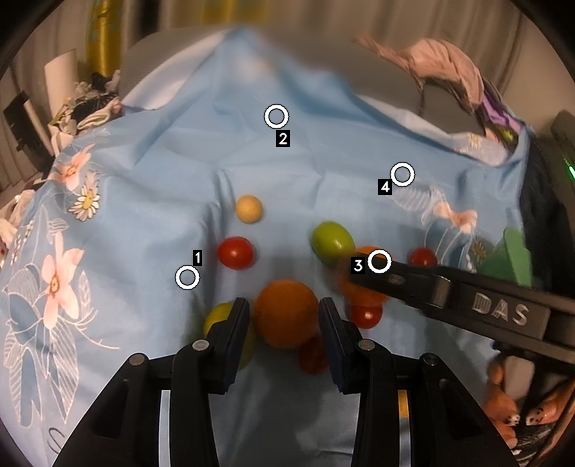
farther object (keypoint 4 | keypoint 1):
Keypoint 4.
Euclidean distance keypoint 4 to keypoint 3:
0.281 meters.
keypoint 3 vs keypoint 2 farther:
Keypoint 2.
